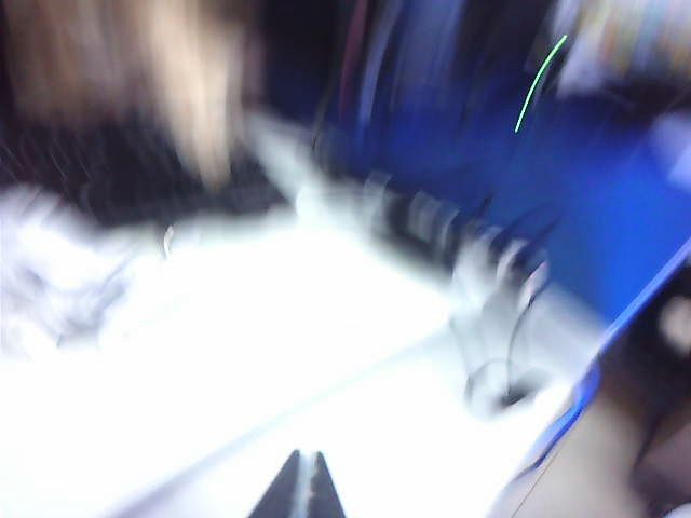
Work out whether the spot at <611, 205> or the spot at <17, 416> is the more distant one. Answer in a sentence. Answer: Of the spot at <611, 205> and the spot at <17, 416>, the one sitting further away is the spot at <611, 205>.
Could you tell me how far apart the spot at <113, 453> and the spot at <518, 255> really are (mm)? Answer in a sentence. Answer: The 3D distance between the spot at <113, 453> and the spot at <518, 255> comes to 543 mm.
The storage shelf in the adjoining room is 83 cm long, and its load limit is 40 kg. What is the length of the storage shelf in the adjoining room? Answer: 83 cm
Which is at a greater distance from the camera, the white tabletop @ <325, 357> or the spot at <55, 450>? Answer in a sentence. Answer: Between the white tabletop @ <325, 357> and the spot at <55, 450>, the object deeper in the scene is the white tabletop @ <325, 357>.
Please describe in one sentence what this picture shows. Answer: The picture is a heavily motion-blurred view of a bright white surface with the dark tip of a gripper at the bottom edge, a large blue area at the upper right, and indistinct items around it.
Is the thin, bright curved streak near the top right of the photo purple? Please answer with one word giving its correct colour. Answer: Green
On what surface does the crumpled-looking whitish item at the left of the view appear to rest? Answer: On the white surface
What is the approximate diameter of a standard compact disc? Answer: About 12 centimetres
